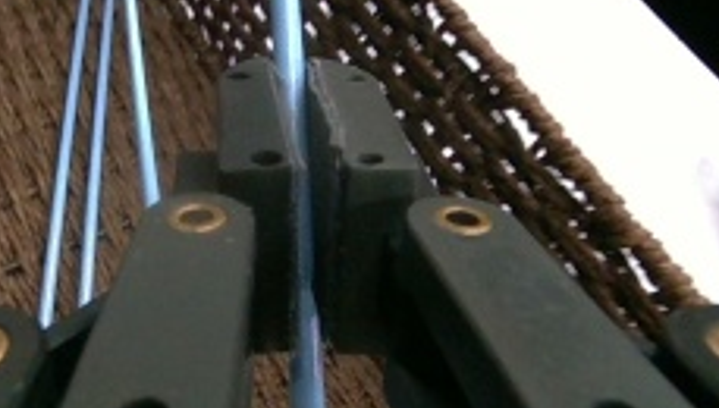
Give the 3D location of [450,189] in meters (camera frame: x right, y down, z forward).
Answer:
(0.030, -0.005, 0.242)

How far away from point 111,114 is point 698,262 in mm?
382

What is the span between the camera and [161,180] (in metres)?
0.265

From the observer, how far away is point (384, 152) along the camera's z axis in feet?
0.304

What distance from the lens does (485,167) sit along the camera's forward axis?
9.09 inches

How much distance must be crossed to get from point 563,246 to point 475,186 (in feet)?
0.110

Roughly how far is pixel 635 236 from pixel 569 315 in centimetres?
14.9

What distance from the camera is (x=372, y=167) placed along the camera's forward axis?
89 mm

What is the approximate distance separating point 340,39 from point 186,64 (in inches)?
3.52

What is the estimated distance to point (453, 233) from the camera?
0.081 m

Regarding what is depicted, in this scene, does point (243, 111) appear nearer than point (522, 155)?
Yes

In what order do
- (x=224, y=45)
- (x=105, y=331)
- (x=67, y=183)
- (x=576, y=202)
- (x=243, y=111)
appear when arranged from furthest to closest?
(x=224, y=45) → (x=67, y=183) → (x=576, y=202) → (x=243, y=111) → (x=105, y=331)

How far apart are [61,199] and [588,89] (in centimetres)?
41.0

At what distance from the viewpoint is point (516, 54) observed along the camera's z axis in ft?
1.643

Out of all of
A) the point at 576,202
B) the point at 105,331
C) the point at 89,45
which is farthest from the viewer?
the point at 89,45

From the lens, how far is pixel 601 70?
0.560 meters

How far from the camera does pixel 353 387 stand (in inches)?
10.40

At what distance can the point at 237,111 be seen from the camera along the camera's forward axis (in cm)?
10.2

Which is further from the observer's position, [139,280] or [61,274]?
[61,274]

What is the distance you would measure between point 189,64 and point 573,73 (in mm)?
323

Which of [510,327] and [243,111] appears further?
[243,111]

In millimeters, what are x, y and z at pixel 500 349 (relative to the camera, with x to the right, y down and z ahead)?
(12, 13, 64)

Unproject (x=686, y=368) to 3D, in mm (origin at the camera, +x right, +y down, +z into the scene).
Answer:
(29, 15, 68)
